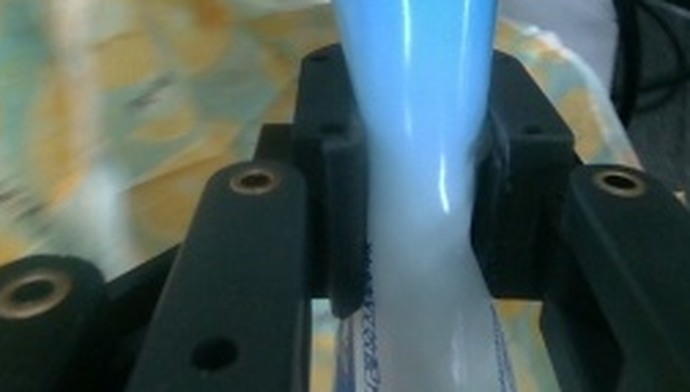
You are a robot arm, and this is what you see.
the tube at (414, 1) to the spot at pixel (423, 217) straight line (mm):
33
